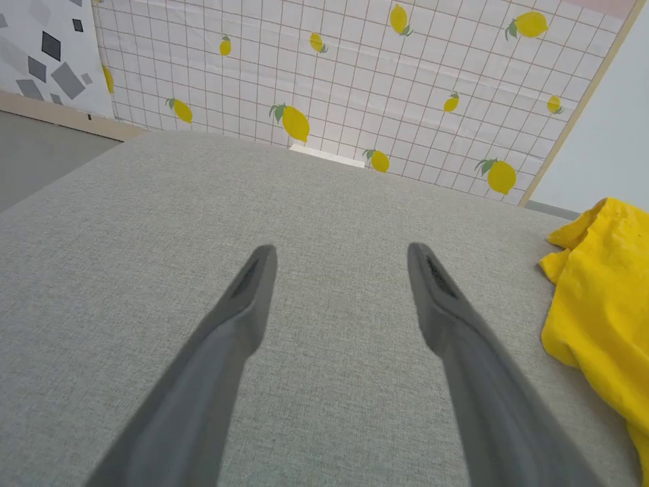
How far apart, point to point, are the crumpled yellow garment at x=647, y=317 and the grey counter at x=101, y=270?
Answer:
38.2 centimeters
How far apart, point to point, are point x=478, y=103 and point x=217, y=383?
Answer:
90.6 centimeters
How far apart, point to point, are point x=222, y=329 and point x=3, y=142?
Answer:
138.2 centimeters
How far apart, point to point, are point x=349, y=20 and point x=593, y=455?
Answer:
84.6 centimeters
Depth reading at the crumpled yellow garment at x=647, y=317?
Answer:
21.6 centimeters
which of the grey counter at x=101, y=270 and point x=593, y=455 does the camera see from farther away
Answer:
the grey counter at x=101, y=270
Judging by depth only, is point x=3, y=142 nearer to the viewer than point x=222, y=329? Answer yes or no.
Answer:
no
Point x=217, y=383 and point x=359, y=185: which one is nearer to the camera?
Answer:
point x=217, y=383
